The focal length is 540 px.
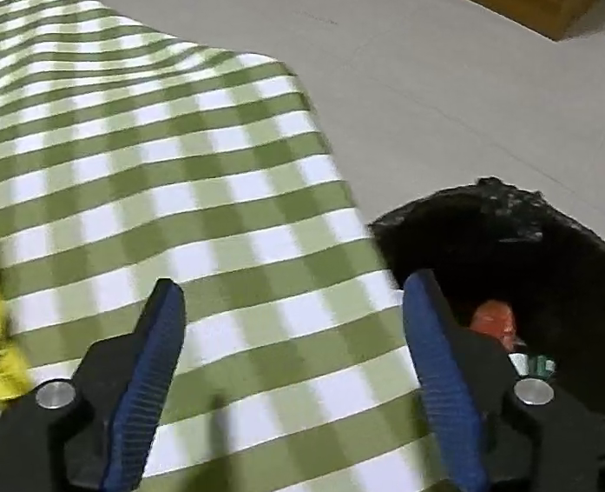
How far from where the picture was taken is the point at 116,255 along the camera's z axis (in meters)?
0.18

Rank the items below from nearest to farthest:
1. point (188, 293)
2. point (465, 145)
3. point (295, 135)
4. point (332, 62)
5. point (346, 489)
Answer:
point (346, 489) < point (188, 293) < point (295, 135) < point (465, 145) < point (332, 62)

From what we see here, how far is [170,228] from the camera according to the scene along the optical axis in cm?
18.6

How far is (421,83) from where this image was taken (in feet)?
3.87

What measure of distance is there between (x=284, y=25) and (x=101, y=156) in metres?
1.25

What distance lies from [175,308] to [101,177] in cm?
10.7

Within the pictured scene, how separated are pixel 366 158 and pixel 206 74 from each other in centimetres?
81.0

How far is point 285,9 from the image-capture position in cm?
137.5

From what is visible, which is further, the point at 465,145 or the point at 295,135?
the point at 465,145

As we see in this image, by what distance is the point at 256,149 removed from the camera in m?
0.21

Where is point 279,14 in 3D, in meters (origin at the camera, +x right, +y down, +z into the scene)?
(-0.064, -0.630, 1.361)

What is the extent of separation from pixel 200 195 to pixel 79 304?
0.196ft

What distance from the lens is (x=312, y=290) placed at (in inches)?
6.74

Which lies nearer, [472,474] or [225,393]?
[472,474]

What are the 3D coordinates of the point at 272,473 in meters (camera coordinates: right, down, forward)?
(-0.008, 0.063, 0.138)

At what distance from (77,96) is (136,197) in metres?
0.09

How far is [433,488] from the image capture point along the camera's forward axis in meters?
0.13

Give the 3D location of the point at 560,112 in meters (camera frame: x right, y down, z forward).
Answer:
(0.610, -0.294, 1.123)

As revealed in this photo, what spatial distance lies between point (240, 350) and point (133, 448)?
0.08 meters

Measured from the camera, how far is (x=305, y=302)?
169 millimetres

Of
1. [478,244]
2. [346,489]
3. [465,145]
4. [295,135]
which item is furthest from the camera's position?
[465,145]

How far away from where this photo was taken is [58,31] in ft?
1.01
